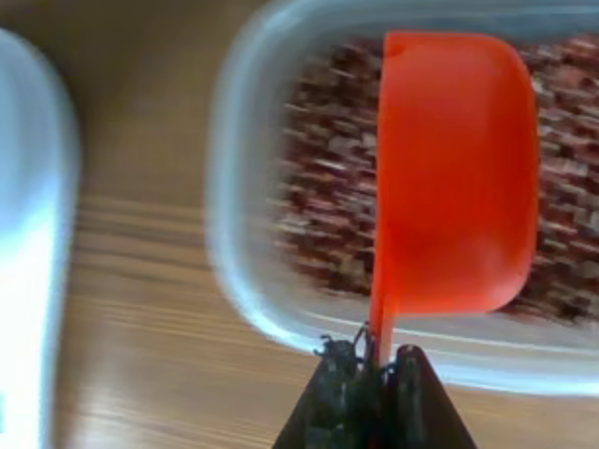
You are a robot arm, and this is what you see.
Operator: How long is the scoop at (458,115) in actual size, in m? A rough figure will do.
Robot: about 0.05 m
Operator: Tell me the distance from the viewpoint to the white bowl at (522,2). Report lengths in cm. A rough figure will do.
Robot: about 19 cm
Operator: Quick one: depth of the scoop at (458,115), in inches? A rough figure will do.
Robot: about 4 in
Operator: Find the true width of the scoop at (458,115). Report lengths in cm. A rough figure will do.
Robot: about 3 cm
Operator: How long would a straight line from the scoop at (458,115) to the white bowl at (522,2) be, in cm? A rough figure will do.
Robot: about 9 cm
